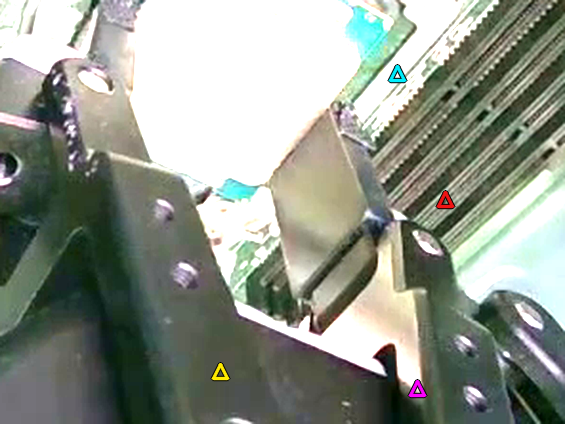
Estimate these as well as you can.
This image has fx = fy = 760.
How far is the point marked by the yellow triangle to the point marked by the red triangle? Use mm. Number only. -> 132
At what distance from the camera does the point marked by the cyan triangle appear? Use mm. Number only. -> 167
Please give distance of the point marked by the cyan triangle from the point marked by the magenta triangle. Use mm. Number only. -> 92
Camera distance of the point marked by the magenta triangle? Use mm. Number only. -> 90
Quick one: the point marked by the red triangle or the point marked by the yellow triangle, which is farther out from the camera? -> point marked by the red triangle
